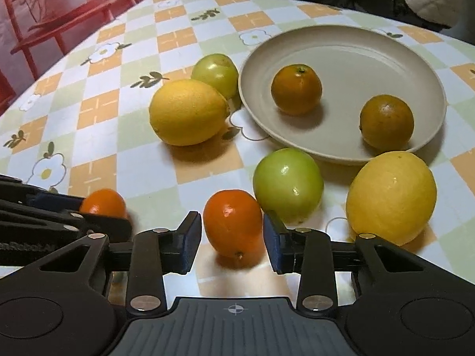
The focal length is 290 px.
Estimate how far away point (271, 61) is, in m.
0.303
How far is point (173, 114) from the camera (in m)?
0.225
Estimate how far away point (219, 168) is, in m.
0.240
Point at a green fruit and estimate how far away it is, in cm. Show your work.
Location: (288, 182)
Endpoints: (256, 167), (319, 201)
Apparent size = √((319 − 256)² + (201 − 167)²) = 72 px
True size ≈ 4.7 cm
Distance from the camera = focal length × true size ÷ apparent size = 290 × 4.7 ÷ 72 = 18.9 cm
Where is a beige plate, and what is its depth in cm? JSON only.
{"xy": [357, 65], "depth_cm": 28.6}
